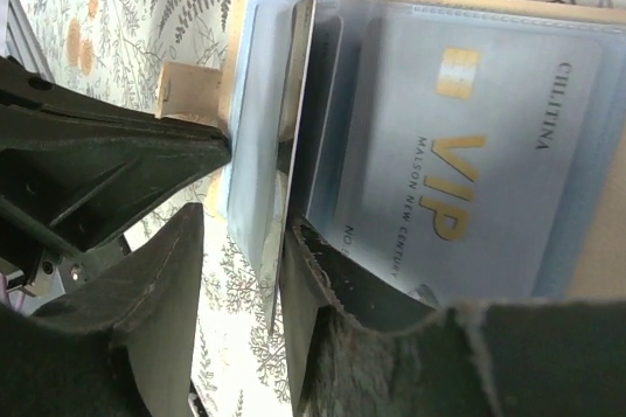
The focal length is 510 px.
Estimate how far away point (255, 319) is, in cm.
20.7
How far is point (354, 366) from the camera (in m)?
0.050
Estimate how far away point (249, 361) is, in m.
0.210
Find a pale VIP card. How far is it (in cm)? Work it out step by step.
Pixel: (472, 91)
Opposite edges: (350, 136), (564, 183)
Size in pixels = sqrt((564 - 350)^2 + (183 - 136)^2) = 219 px
Real size: about 5.0 cm
Distance = focal length * real size / size in pixels = 510 * 5.0 / 219 = 11.6 cm
